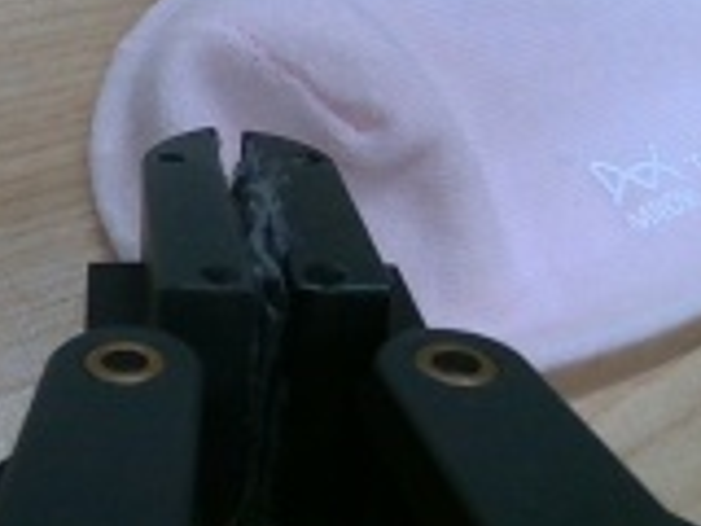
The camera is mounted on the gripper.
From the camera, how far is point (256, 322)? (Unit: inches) Close to 3.1 inches.
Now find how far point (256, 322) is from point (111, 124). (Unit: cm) Around 5.1 centimeters, point to point.
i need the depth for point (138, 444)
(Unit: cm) 6.2 centimeters.
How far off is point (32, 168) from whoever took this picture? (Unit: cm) 11.4 centimeters from the camera.
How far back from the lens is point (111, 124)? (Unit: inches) Close to 4.7 inches.
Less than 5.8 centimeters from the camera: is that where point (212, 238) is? No
